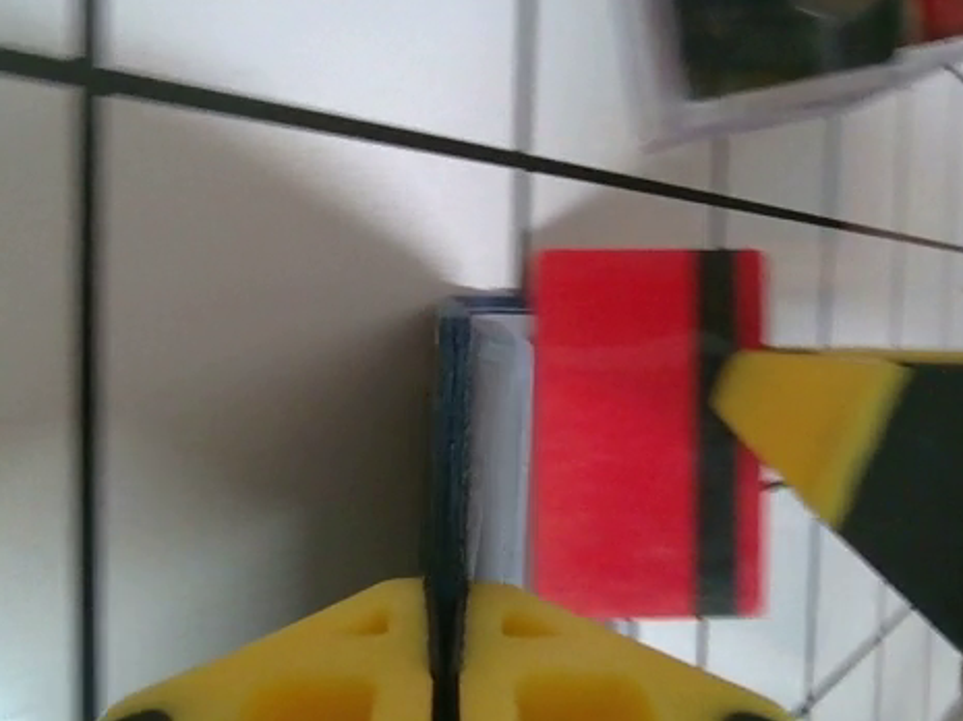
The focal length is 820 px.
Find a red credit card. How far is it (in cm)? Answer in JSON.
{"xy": [643, 485], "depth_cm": 18.5}
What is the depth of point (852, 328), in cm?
35.9
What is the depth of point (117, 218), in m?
0.121
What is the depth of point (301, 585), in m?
0.148
